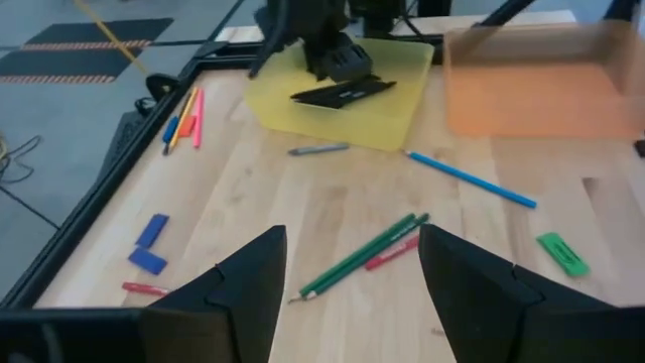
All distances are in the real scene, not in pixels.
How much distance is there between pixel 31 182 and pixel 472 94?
7.770 ft

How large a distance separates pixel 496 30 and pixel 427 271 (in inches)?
21.55

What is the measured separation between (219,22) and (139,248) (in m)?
3.077

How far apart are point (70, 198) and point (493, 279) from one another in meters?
2.190

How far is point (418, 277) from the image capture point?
0.342 meters

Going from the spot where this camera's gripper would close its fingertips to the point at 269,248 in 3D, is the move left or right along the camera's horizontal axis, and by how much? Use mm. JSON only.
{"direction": "left", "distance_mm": 25}

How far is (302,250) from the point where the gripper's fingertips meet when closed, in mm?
281

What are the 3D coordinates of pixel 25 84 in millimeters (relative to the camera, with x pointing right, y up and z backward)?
(-2471, 835, -2669)

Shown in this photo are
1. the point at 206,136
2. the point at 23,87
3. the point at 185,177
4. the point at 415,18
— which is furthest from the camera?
the point at 23,87

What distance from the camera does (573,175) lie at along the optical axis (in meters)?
0.396

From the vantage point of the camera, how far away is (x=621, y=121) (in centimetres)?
40.0

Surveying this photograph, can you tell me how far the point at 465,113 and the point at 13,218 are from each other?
224.8cm

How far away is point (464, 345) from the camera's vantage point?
0.263ft

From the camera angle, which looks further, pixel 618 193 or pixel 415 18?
pixel 415 18

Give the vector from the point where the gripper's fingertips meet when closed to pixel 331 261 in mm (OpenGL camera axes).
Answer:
(-3, -67, -258)

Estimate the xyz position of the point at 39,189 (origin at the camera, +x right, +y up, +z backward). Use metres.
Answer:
(-1.612, -0.021, -1.824)

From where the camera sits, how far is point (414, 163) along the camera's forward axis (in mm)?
442

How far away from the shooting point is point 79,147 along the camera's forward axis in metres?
2.020

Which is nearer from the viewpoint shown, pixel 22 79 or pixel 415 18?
pixel 415 18

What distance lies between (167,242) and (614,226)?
0.519 m

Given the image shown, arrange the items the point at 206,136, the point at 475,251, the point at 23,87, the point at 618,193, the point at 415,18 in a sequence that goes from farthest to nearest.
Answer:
the point at 23,87, the point at 415,18, the point at 206,136, the point at 618,193, the point at 475,251

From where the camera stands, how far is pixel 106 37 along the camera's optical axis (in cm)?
304.3

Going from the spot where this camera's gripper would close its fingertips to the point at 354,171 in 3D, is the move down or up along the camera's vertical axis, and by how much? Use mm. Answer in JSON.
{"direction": "up", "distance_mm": 37}

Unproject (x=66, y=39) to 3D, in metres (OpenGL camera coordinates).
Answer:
(-2.516, 1.413, -3.136)

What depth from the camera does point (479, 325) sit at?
0.241 feet

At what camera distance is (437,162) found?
0.430m
